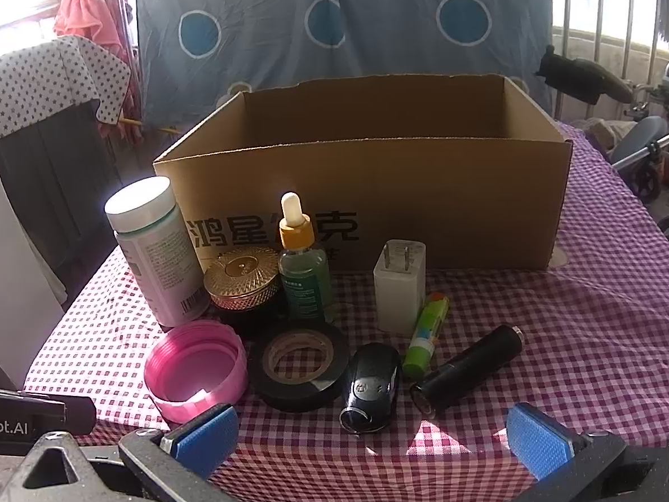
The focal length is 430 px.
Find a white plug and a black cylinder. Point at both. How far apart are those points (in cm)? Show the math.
White plug: pixel (398, 286), depth ≈ 24.9 cm
Black cylinder: pixel (468, 370), depth ≈ 23.2 cm
Difference across the image ≈ 6.1 cm
Depth difference = 24.9 - 23.2 = 1.7 cm
Straight-line distance = √(difference across the image² + depth difference²) = √(6.1² + 1.7²) = 6.3 cm
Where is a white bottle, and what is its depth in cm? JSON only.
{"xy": [155, 252], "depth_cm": 24.8}
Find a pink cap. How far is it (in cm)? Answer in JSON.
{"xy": [195, 370], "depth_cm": 25.4}
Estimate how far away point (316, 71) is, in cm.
141.1
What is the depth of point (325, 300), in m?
0.269
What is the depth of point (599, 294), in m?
0.274
